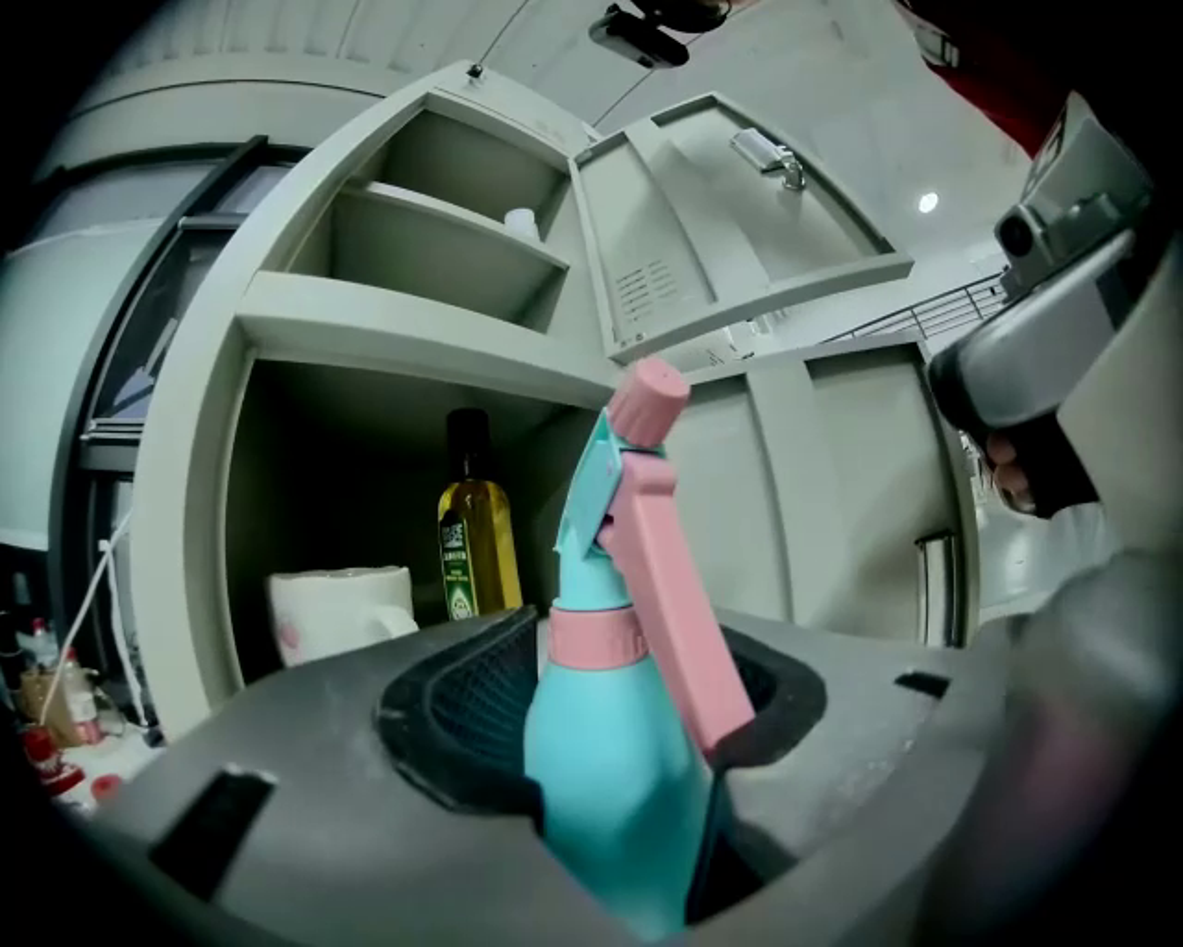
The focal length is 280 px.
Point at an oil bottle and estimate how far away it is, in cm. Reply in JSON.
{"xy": [475, 539], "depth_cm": 18.4}
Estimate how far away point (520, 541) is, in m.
0.371
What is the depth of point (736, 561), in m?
0.181
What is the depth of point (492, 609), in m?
0.178
